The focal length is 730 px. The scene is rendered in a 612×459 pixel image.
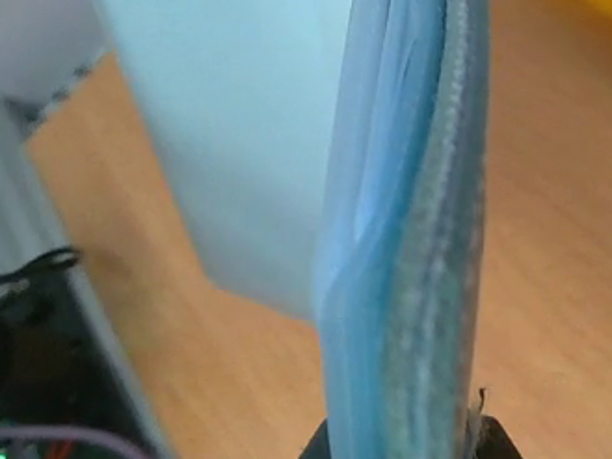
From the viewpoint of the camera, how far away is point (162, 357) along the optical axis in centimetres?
48.9

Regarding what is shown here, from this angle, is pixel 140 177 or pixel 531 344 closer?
pixel 531 344

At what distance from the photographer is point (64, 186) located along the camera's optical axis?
606mm

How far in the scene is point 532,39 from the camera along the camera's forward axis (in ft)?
1.355

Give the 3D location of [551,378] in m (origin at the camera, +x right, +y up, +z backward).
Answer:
(0.119, -0.072, -0.346)

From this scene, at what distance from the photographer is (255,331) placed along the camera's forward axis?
45.6 cm

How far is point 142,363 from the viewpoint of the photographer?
1.634 ft

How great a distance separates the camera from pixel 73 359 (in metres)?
0.495

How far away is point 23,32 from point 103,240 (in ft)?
0.790

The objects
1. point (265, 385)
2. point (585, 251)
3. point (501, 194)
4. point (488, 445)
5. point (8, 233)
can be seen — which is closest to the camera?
point (488, 445)

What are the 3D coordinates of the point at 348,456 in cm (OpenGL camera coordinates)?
(0.5, -2.4, -7.7)

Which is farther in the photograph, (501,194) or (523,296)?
(501,194)

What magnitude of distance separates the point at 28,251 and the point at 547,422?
41.9 cm

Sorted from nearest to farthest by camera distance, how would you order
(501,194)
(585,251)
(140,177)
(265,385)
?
(585,251), (501,194), (265,385), (140,177)

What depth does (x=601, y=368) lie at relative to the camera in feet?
1.096

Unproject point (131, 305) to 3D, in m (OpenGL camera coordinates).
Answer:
(-0.117, -0.051, -0.521)

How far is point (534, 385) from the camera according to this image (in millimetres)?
350

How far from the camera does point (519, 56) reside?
0.414 m

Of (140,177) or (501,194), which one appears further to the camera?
(140,177)

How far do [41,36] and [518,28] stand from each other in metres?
0.454

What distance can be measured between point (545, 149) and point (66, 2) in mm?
478

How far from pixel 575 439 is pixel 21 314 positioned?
0.398 meters

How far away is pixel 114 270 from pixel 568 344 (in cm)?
32.8
